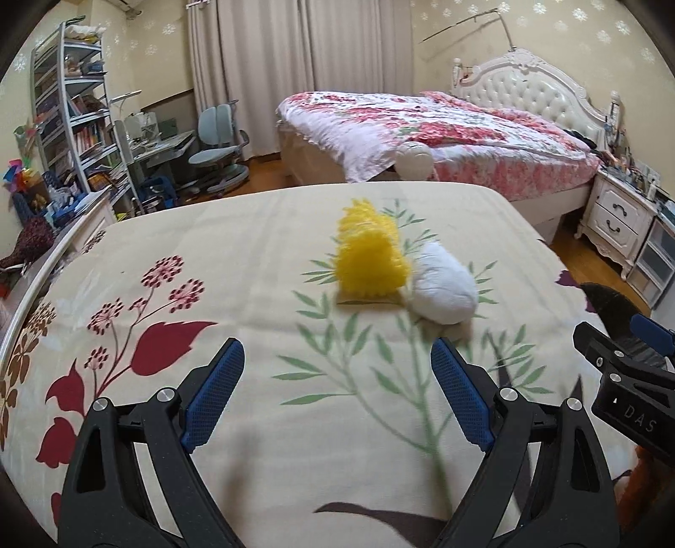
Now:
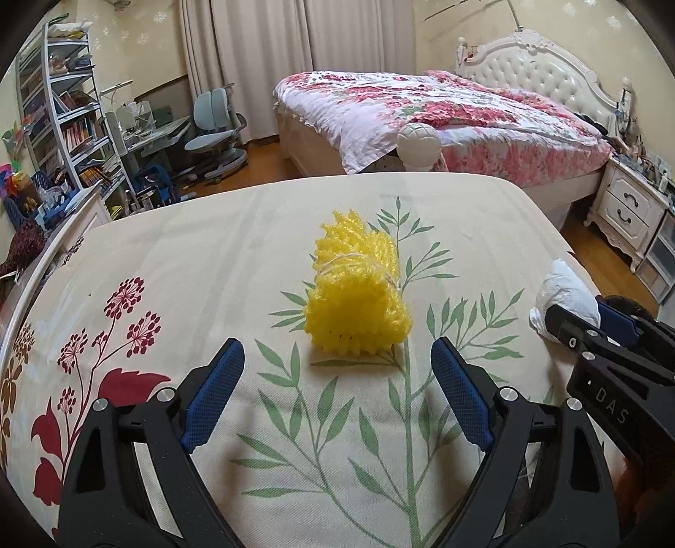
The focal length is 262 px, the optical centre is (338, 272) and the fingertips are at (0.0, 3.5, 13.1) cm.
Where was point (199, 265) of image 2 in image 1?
[234, 246]
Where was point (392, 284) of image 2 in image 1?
[395, 244]
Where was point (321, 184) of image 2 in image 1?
[335, 189]
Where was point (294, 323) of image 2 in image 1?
[322, 279]
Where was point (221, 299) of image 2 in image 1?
[258, 268]
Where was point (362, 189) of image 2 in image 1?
[367, 193]
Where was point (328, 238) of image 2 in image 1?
[348, 215]
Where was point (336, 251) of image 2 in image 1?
[355, 222]
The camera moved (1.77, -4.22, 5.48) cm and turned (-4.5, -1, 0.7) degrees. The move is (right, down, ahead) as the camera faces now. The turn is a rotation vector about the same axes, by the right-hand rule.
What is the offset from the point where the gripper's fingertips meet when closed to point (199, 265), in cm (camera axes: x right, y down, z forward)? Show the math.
Same point in image 1: (234, 246)
Lens distortion: too large to triangulate
Depth ~ 20.8 cm
Right of the camera ~ -12.3 cm
Down from the camera ~ -0.6 cm
Offset = (right, down, depth) - fingertips = (-12.3, -0.6, 20.8) - (0.0, 3.5, 13.1) = (-12.3, -4.1, 7.7) cm
Between the fingers? no
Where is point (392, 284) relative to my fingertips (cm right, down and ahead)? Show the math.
Same point in image 1: (395, 244)
Lens distortion: small
With the camera's turn undone = (395, 244) rotated by (4.5, 1, -0.7) degrees = (400, 222)
Shift in y = 222 - 284 = -62 px
Pixels from centre = 222 - 272 = -50 px
Depth = (focal length * move down - pixels from centre * move ahead) / shift = (262 * (-4.22) - (-50) * 5.48) / (-62) = (-1105.64 - (-274)) / (-62) = -831.64 / (-62) = 13.4 cm
Right of the camera = (x - centre x) * depth / focal length = (392 - 338) * 13.4 / 262 = 2.8 cm
Down from the camera = (y - centre y) * depth / focal length = (284 - 272) * 13.4 / 262 = 0.6 cm
Offset = (right, down, depth) - fingertips = (2.8, 0.6, 13.4) - (0.0, 3.5, 13.1) = (2.8, -2.9, 0.3) cm
Between the fingers? no
